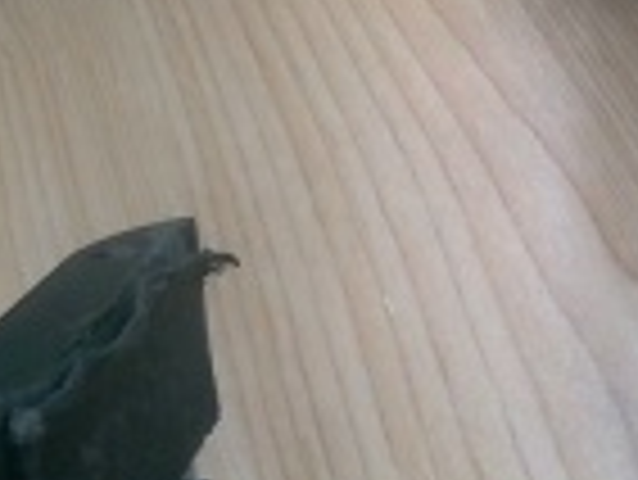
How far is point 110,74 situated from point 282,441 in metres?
0.107

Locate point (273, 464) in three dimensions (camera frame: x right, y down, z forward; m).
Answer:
(-0.008, 0.043, 0.192)

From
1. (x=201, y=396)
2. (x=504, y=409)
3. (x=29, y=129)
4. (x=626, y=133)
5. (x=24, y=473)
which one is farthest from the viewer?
(x=29, y=129)

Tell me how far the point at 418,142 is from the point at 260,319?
52mm

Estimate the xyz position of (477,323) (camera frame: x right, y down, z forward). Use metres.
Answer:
(0.032, 0.017, 0.195)

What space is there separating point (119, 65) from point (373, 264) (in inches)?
3.48

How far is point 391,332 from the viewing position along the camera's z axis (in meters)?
0.199

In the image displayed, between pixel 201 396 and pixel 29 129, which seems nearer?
pixel 201 396

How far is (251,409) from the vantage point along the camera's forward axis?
0.653 ft

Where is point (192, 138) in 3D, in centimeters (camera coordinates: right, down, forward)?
(-2.8, -2.4, 23.5)

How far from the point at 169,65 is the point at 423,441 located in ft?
0.379

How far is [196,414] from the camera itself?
9.6cm

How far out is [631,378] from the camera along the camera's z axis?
18.1 cm

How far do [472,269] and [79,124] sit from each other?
10.4cm

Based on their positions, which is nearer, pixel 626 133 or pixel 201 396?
pixel 201 396

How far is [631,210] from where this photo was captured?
19.7 cm

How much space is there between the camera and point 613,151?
0.672 feet

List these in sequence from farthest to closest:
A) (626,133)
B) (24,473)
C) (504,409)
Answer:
(626,133)
(504,409)
(24,473)

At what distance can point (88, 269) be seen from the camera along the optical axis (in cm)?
9.1

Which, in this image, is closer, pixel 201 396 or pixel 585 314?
pixel 201 396

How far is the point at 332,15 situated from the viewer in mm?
243

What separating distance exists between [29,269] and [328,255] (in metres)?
0.067

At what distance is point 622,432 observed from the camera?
17.6 cm
